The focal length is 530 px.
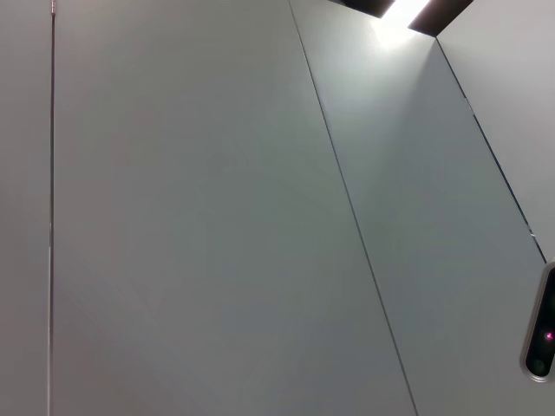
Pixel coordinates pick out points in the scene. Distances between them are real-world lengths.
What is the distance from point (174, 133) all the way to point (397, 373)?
38.1 cm

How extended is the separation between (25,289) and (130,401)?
134 millimetres

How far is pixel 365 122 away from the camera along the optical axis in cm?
83.2

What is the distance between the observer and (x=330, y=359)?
0.57m

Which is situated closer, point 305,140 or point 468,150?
point 305,140

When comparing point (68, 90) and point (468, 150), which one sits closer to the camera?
point (68, 90)

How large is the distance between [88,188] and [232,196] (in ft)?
0.54

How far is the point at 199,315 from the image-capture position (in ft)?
1.73

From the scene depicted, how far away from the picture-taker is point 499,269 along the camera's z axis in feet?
2.57

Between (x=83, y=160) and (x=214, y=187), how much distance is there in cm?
14.7

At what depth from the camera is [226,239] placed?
23.26 inches

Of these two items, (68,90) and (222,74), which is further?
(222,74)

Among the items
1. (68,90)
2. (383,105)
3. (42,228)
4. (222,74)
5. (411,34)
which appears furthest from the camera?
(411,34)

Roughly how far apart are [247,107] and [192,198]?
0.614ft

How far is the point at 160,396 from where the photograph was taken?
468mm

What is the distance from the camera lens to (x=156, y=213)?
568 millimetres

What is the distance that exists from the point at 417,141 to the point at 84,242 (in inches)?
22.41

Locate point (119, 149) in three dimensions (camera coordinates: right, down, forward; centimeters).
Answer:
(-17.0, -6.8, 59.3)

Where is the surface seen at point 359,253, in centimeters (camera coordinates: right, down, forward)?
(11.2, 5.5, 67.2)

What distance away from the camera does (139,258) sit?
1.742ft

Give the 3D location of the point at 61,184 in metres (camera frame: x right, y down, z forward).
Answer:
(-0.213, -0.027, 0.539)

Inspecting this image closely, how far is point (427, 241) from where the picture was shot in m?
0.74

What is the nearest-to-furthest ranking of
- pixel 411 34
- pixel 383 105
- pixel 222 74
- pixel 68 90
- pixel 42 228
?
pixel 42 228, pixel 68 90, pixel 222 74, pixel 383 105, pixel 411 34
